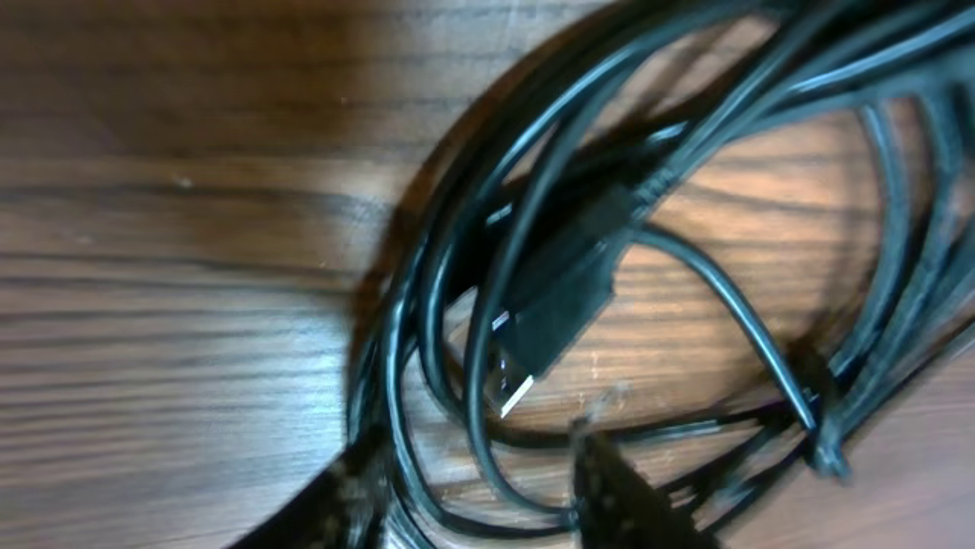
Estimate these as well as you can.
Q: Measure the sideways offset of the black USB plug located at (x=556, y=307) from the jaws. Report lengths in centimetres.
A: 1.5 right
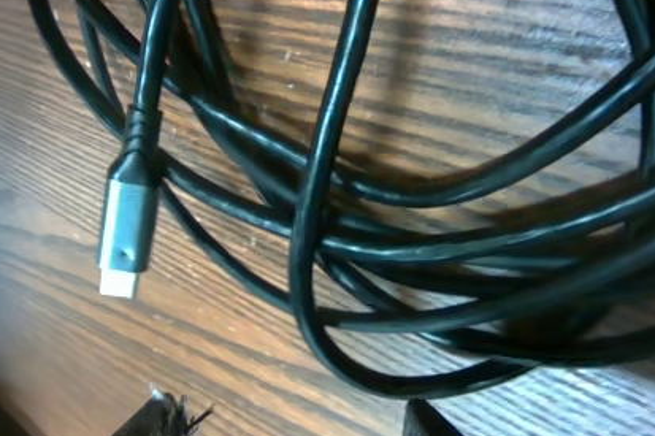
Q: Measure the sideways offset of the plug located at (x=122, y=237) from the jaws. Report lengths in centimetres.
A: 3.8 left
